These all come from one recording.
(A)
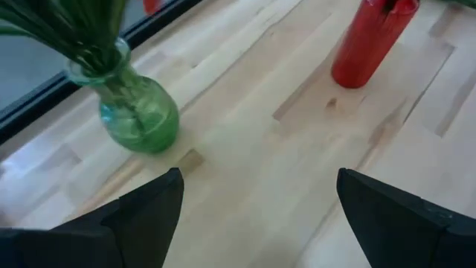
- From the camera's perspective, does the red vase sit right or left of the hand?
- Right.
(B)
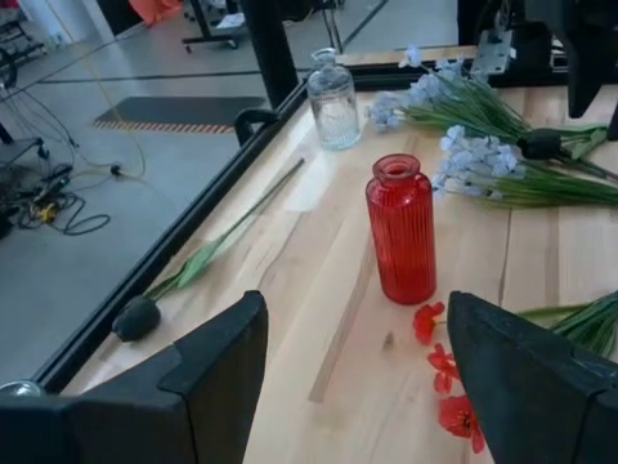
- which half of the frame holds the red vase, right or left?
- Right.
